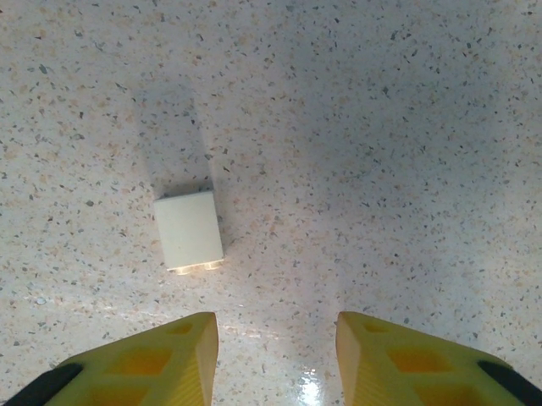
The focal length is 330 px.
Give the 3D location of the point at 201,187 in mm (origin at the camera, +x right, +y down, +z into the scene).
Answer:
(-41, -11, 189)

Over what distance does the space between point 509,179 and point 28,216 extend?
0.945 ft

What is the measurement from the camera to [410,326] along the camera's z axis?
0.695ft

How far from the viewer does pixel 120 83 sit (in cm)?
17.9

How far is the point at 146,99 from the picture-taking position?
181 mm

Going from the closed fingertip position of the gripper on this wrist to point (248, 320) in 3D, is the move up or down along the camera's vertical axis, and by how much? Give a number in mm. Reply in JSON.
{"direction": "down", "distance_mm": 35}

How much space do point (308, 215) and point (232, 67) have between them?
3.73 inches

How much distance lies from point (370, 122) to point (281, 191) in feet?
0.220

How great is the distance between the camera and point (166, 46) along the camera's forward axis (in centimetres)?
18.0

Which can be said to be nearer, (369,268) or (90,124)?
(90,124)

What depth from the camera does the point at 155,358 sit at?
71 millimetres

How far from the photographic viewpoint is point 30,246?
0.182 m

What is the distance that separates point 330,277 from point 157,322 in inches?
4.18

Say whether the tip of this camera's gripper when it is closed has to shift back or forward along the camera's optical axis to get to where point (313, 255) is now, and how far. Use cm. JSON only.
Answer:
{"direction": "forward", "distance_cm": 10.7}

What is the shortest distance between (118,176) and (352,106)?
0.458ft

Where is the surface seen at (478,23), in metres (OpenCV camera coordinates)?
(0.124, -0.110, 0.197)

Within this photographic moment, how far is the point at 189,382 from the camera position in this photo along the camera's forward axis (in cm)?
6.6

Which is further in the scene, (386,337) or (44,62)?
(44,62)

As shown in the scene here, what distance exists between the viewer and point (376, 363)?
63 millimetres

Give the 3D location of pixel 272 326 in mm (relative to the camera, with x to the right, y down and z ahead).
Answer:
(0, 74, 202)

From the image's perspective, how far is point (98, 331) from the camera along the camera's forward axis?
0.191m

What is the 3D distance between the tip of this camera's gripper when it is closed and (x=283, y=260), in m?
0.106

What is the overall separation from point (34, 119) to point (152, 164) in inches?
2.58

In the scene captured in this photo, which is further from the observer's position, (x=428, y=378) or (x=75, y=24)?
(x=75, y=24)

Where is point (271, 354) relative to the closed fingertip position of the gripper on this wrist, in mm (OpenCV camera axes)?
(-2, 57, 111)
